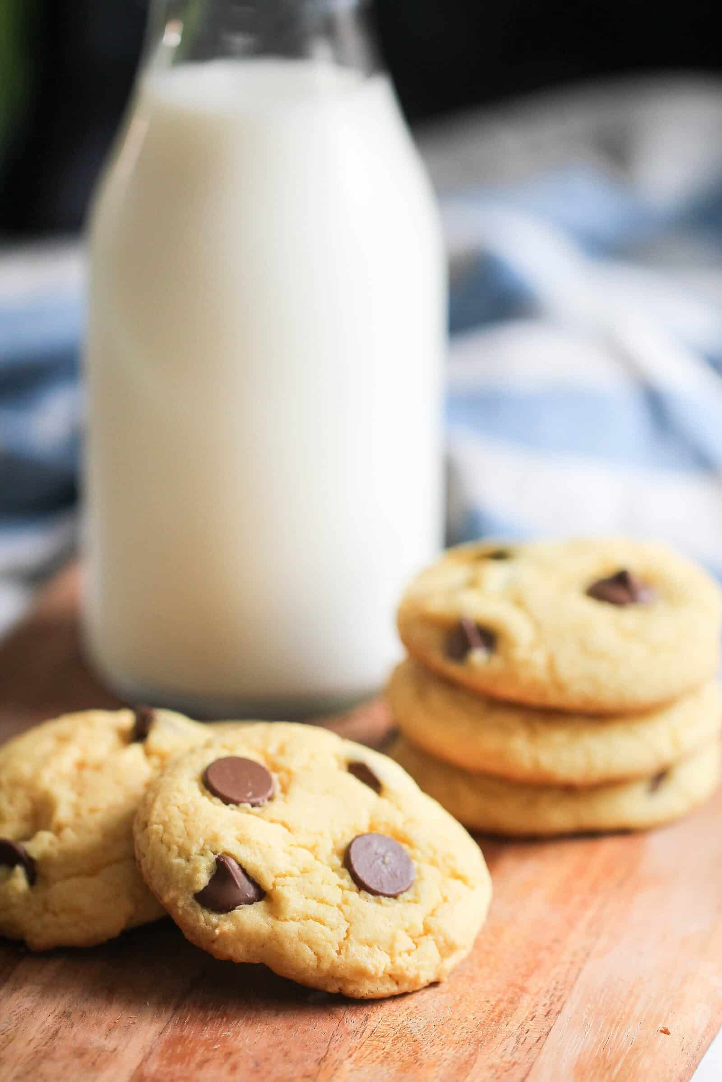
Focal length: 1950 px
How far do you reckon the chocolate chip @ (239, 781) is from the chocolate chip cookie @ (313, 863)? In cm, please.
Around 1.9 centimetres.
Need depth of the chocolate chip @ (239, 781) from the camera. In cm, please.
That's 31.3 centimetres.
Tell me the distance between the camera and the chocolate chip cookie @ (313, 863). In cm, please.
30.5 centimetres.
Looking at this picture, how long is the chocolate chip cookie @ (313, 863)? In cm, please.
5.6 centimetres.
